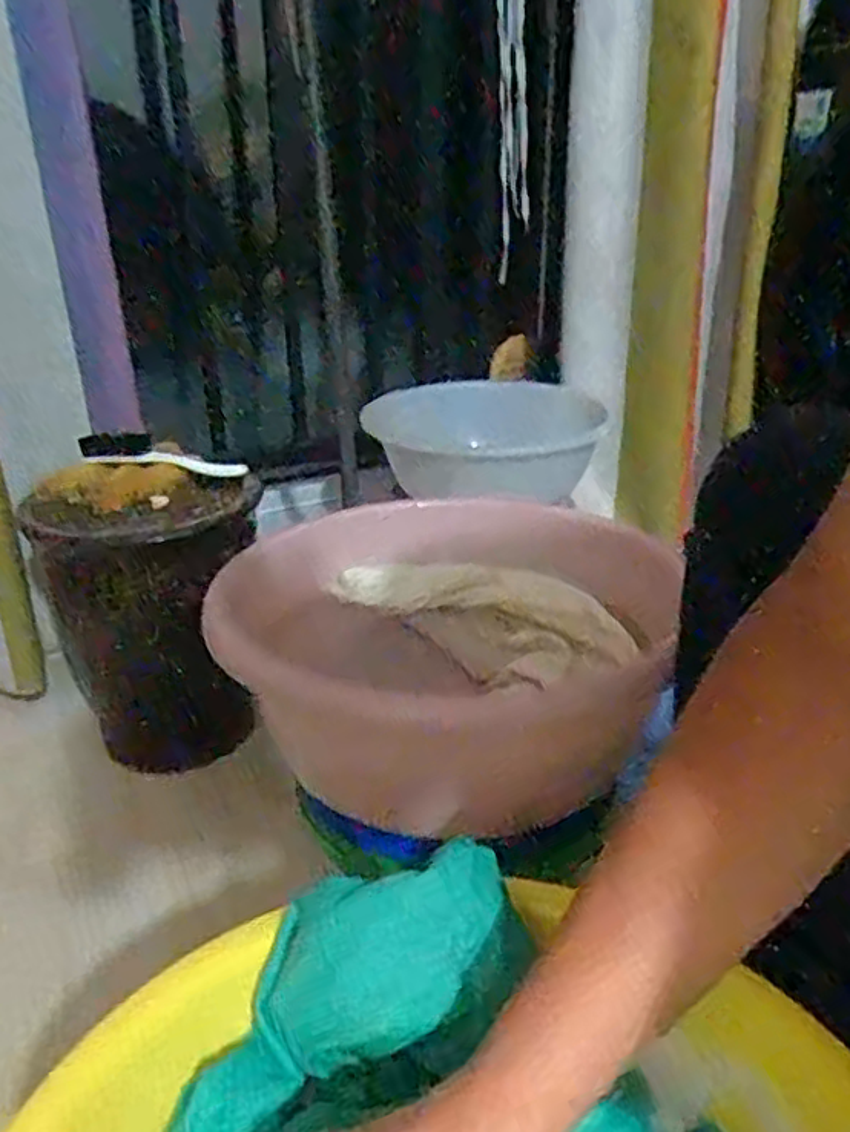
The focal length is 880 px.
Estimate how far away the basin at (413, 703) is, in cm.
69.3
